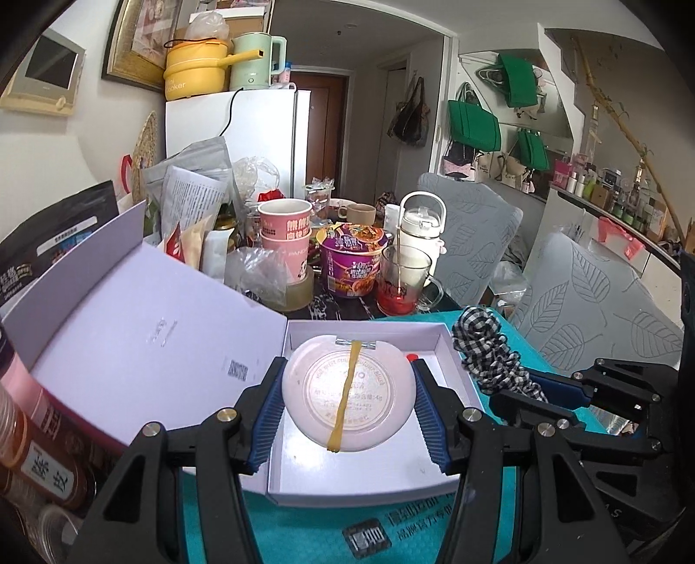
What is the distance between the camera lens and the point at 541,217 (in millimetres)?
1534

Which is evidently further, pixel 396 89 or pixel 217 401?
pixel 396 89

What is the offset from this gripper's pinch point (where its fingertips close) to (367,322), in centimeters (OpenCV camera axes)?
(2.9, 0.5, 22.3)

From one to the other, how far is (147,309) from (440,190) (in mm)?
908

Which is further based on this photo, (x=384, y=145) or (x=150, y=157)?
(x=384, y=145)

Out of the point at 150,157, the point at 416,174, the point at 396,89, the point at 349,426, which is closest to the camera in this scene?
the point at 349,426

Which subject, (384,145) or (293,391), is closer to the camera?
(293,391)

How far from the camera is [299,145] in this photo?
832 millimetres

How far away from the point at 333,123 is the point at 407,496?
405.0cm

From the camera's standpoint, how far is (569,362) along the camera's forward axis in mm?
401

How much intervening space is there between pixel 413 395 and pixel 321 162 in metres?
3.987

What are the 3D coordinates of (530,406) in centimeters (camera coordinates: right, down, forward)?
(9.6, 5.9, 10.6)

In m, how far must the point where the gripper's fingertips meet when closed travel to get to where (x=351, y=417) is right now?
0.039

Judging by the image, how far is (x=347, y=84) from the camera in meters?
2.866

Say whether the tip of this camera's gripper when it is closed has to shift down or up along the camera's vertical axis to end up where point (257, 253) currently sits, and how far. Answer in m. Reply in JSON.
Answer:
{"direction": "up", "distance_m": 0.085}

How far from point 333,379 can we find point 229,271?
0.282 m

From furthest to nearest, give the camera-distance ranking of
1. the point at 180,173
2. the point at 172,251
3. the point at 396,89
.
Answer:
1. the point at 396,89
2. the point at 180,173
3. the point at 172,251

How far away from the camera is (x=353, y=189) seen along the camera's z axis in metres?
3.489

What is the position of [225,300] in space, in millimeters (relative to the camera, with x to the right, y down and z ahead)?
(-141, 9, 291)

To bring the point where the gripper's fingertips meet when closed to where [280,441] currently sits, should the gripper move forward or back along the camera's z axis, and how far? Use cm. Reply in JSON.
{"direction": "forward", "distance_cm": 11.8}

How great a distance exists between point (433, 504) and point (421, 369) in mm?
219

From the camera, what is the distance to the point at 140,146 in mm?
342

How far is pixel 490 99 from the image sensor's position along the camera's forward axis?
148.9 cm

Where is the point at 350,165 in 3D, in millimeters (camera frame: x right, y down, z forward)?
(67, -1806, 3439)

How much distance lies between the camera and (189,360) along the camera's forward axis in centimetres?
20.8

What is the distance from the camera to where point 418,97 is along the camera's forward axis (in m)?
1.702

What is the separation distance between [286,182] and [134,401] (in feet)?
2.904
